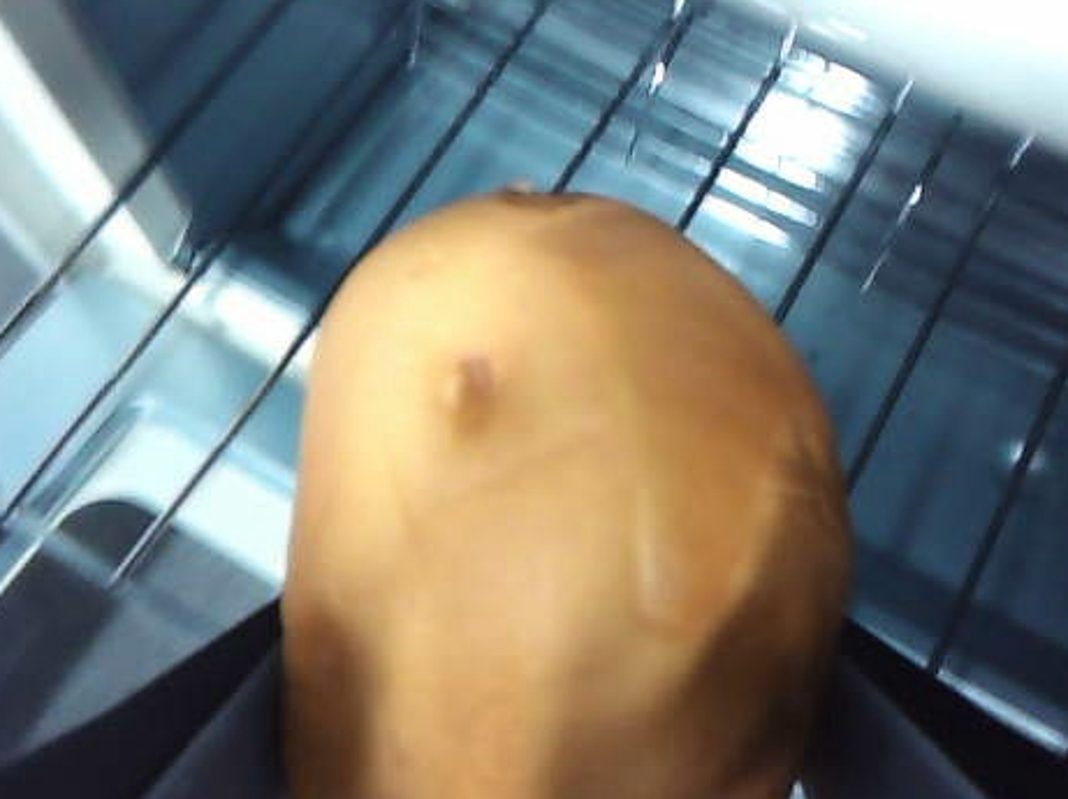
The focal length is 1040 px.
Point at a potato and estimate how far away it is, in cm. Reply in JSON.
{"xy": [559, 566], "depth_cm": 8.3}
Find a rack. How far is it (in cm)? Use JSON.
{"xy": [1015, 471], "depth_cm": 25.0}
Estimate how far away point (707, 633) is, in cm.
8.5
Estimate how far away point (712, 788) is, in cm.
9.1
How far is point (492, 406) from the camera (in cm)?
8.8
